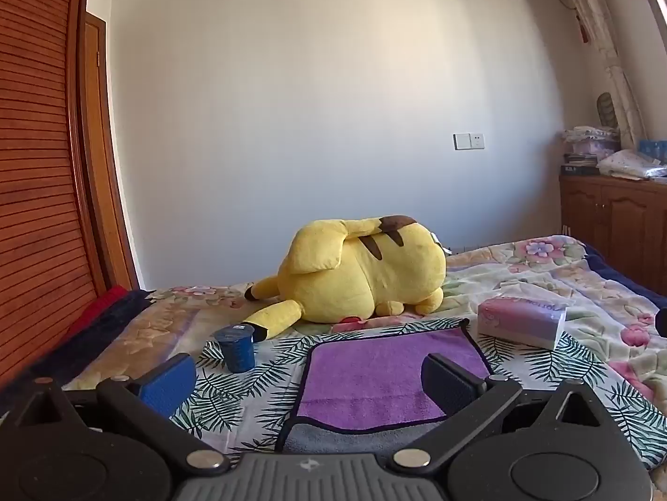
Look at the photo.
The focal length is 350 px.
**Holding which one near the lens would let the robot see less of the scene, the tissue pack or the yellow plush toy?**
the yellow plush toy

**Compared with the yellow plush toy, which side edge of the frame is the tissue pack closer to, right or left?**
right

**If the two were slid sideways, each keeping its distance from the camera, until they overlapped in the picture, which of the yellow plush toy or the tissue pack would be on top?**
the tissue pack

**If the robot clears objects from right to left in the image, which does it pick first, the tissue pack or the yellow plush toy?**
the tissue pack

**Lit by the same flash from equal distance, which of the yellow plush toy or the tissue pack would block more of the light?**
the yellow plush toy

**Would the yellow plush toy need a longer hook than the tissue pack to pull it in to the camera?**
yes

